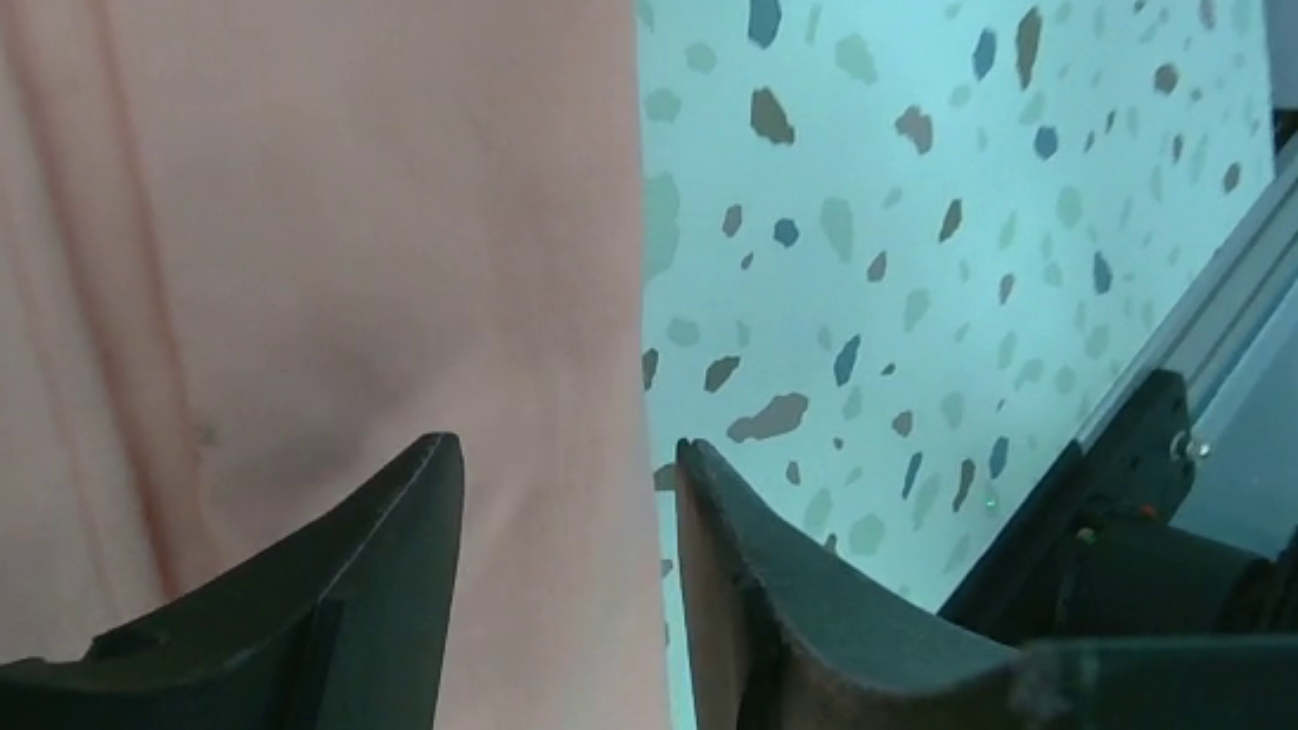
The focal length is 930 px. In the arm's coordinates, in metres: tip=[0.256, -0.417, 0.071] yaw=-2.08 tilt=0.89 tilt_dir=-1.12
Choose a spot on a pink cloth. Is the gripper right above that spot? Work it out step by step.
Pink cloth: pixel (240, 150)
Going straight down, the gripper lands at: (423, 387)
Gap right in the picture ≈ -0.035 m
Gap up in the picture ≈ 0.048 m
Picture right, in the arm's axes = (cos(yaw), sin(yaw)) = (cos(-2.08), sin(-2.08)) = (-0.487, -0.873)
Picture up, in the arm's axes = (-sin(yaw), cos(yaw)) = (0.873, -0.487)
Move = gap right · picture right + gap up · picture up = -0.035 · (-0.487, -0.873) + 0.048 · (0.873, -0.487) = (0.059, 0.007) m
Goal = tip + move = (0.256, -0.417) + (0.059, 0.007) = (0.315, -0.410) m
Distance to move = √(0.059² + 0.007²) = 0.059 m
Lined up (within 0.02 m)? 0.059 ≥ 0.02, so no
